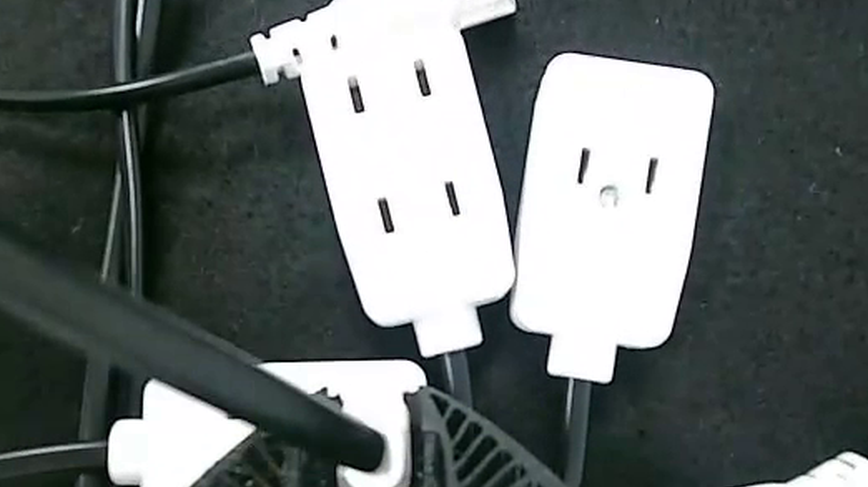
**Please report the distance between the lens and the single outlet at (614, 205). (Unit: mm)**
It's roughly 130 mm from the lens.

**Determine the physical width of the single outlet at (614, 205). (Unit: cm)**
About 3 cm across.

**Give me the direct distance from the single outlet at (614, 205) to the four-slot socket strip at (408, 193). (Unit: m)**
Estimated: 0.04 m.

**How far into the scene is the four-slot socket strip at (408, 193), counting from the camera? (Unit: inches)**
5 in.

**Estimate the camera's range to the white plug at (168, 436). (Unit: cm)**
12 cm or so.

